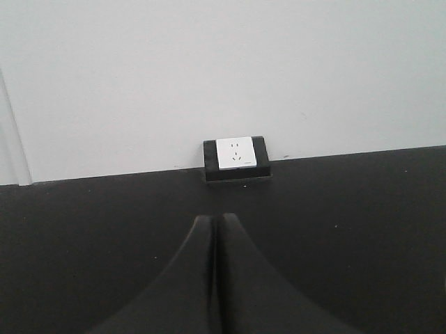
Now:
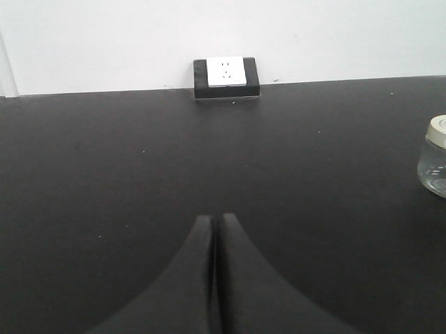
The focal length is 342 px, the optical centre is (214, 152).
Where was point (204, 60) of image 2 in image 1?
[214, 142]
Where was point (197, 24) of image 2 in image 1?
[206, 108]
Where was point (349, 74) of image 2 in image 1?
[359, 147]
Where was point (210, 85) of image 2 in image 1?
[220, 168]
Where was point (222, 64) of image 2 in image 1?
[232, 145]
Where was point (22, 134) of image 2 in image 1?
[35, 235]
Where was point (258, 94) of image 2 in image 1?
[269, 174]
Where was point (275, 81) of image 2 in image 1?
[285, 157]
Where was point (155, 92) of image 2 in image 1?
[166, 175]
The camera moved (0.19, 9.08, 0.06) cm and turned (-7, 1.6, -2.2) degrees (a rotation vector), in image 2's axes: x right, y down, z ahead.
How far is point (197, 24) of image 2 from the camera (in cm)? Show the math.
Same point in image 1: (206, 108)
Lens distortion: small
Corrected for the turn = (206, 108) rotated by (7, -1.6, 2.2) degrees = (199, 64)
Disparity in y = 64 − 24 = 40 px
Pixels from centre = 64 − 152 = -88 px
Depth = (focal length × move down − pixels from centre × move ahead) ÷ disparity = (342 × 9.08 − (-88) × 0.06) ÷ 40 = (3105.36 − (-5.28)) ÷ 40 = 3110.64 ÷ 40 = 77.8 cm
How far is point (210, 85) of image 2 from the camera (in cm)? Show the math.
Same point in image 1: (220, 168)
Lens distortion: small
Corrected for the turn = (220, 168) rotated by (7, -1.6, 2.2) degrees = (211, 126)
Disparity in y = 126 − 85 = 41 px
Pixels from centre = 126 − 152 = -26 px
Depth = (focal length × move down − pixels from centre × move ahead) ÷ disparity = (342 × 9.08 − (-26) × 0.06) ÷ 41 = (3105.36 − (-1.56)) ÷ 41 = 3106.92 ÷ 41 = 75.8 cm
